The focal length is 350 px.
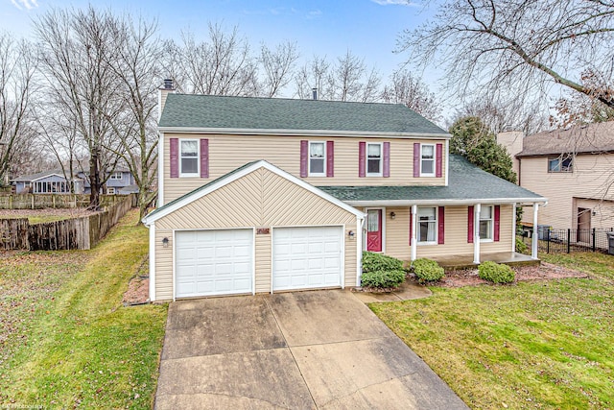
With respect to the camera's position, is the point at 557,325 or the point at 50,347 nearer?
the point at 50,347

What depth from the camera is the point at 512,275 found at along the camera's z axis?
39.3ft

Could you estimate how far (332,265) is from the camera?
430 inches

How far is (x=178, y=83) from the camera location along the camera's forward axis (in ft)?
96.1

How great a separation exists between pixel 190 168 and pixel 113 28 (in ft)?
57.4

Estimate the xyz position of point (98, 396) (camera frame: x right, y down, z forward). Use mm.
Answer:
(-3287, 3007, 5559)

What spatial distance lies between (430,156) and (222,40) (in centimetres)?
2330

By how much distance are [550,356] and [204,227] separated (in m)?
8.56

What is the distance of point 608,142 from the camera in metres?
18.2

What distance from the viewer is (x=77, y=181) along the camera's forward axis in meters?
50.6

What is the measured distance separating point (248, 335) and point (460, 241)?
10.6m

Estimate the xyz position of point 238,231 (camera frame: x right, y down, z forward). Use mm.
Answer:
(-1977, 774, 10172)

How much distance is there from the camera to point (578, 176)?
1975 cm

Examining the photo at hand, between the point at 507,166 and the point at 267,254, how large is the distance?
1610 cm

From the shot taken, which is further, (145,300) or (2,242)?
(2,242)

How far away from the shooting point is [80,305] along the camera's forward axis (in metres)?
9.50

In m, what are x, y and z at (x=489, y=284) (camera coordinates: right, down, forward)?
(6.15, 2.68, 11.87)

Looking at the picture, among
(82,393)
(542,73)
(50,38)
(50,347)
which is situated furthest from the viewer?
(50,38)

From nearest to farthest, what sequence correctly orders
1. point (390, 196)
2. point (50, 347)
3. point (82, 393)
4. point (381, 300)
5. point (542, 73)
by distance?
1. point (82, 393)
2. point (50, 347)
3. point (542, 73)
4. point (381, 300)
5. point (390, 196)

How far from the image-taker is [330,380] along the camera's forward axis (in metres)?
6.15

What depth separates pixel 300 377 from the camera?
6.21 m

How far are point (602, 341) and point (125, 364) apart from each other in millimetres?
10093

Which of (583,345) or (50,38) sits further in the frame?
(50,38)
